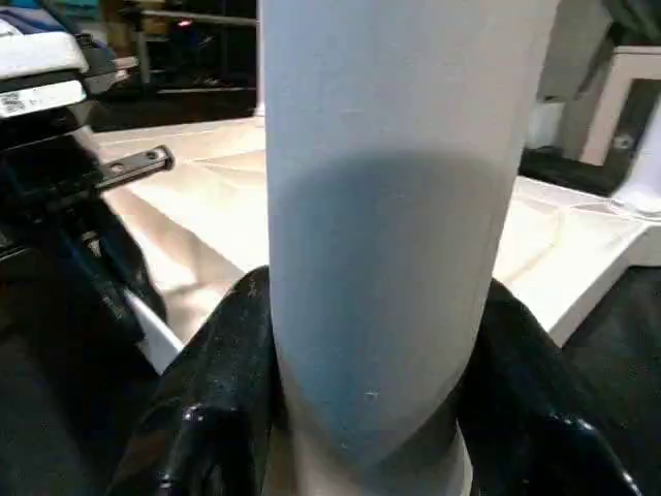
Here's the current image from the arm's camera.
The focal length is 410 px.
the tube located at (392, 227) distance from viewpoint: 5.1 centimetres
farther of the spot at (417, 400) and the spot at (44, 333): the spot at (44, 333)
Euclidean distance the spot at (501, 461) to the tube located at (392, 227): 4.0 centimetres
the spot at (317, 359) distance from viewpoint: 6.2 centimetres
sensor-to-spot at (280, 311) distance: 6.4 centimetres
the spot at (417, 400) distance from the spot at (224, 394): 3.0 centimetres
depth of the spot at (501, 461): 6.0 centimetres
